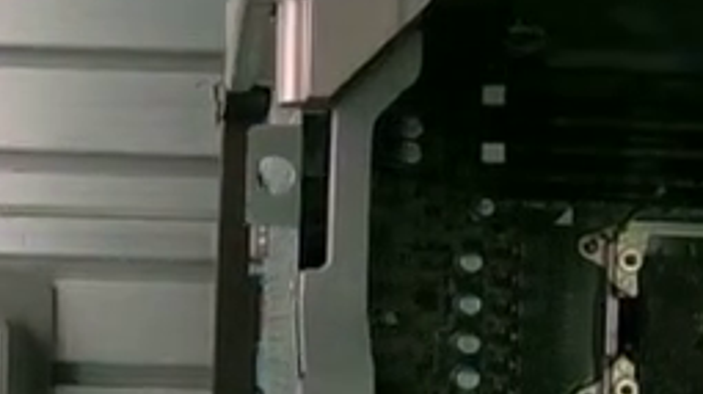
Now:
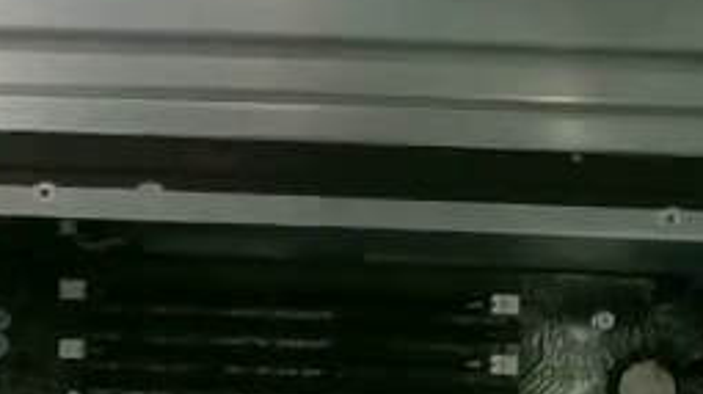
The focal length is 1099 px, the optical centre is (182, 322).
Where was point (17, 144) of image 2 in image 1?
out of view
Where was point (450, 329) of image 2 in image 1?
out of view
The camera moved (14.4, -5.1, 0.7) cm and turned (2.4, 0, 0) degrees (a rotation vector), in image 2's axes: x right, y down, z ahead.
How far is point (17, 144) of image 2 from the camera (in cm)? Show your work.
Same point in image 1: out of view, so can't triangulate
Estimated depth ≈ 24.1 cm
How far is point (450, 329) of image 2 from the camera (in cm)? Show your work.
Same point in image 1: out of view, so can't triangulate
Estimated depth ≈ 38.4 cm
